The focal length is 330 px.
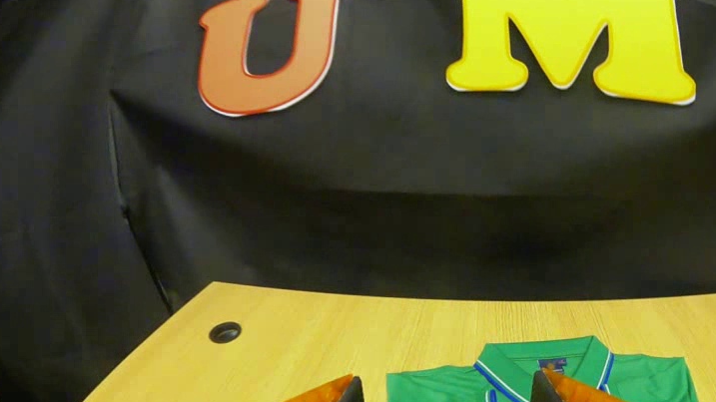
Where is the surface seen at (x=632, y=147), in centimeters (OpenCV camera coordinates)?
(37.5, -11.4, 32.9)

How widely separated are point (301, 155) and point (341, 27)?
0.753 ft

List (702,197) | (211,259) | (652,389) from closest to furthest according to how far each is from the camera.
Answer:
1. (652,389)
2. (702,197)
3. (211,259)

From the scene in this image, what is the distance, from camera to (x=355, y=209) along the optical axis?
0.489m

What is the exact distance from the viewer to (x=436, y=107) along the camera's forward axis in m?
0.406

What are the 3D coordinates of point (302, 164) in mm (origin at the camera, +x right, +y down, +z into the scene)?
(-87, -66, 488)

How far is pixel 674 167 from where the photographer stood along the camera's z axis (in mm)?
310

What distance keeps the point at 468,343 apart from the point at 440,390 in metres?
0.106

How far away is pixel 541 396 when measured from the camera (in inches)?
3.68

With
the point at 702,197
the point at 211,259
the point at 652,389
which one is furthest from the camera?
the point at 211,259

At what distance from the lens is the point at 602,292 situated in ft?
1.304

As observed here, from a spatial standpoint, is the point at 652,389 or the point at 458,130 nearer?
the point at 652,389

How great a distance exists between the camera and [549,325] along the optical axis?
1.141ft

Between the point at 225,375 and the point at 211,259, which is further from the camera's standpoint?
the point at 211,259

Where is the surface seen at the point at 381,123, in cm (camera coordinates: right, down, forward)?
(2.8, -12.3, 43.3)

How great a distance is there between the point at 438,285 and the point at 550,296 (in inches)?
7.57

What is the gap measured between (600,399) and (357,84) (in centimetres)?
45.8

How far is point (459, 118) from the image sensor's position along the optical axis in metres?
0.401

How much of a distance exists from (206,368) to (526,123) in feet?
1.885

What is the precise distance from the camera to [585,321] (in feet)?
1.096

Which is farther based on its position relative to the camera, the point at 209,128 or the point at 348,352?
the point at 209,128

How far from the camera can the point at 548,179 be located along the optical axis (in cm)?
38.2

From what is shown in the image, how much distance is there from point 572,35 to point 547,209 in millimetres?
300
